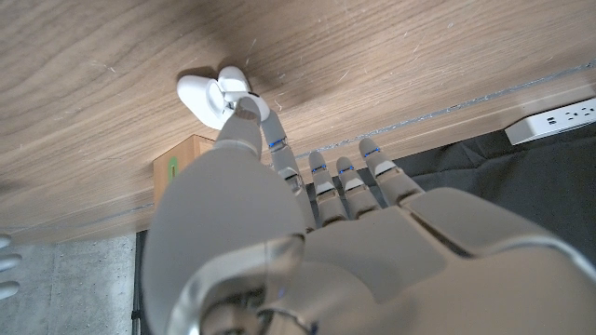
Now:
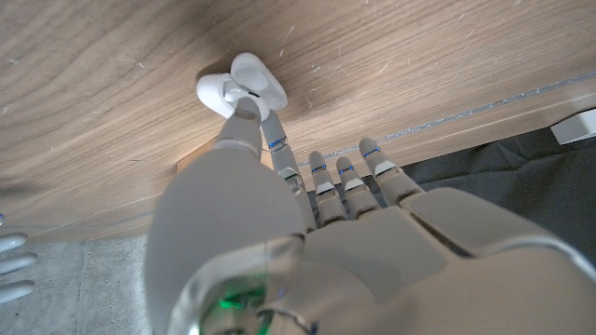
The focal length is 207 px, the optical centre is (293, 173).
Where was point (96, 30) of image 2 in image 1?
[67, 38]
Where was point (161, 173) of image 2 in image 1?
[137, 171]
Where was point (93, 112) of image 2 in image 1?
[65, 111]
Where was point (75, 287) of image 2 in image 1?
[46, 290]
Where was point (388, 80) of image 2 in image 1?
[350, 86]
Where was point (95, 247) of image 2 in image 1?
[68, 249]
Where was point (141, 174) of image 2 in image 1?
[116, 172]
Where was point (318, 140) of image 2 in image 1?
[292, 139]
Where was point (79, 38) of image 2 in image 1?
[50, 45]
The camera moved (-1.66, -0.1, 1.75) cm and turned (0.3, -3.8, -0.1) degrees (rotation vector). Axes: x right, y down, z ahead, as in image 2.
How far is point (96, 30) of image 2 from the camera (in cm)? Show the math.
In image 1: (67, 38)
Lens distortion: small, but non-square pixels can throw off triangulation
Depth ≈ 11.0 cm
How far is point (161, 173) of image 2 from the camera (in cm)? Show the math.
In image 1: (137, 171)
Lens distortion: small
Without the rotation = (137, 171) rotated by (-0.3, 3.8, 0.1) degrees = (158, 172)
Disparity in x = 158 − 161 = -3 px, too small to triangulate
Depth ≈ 29.4 cm
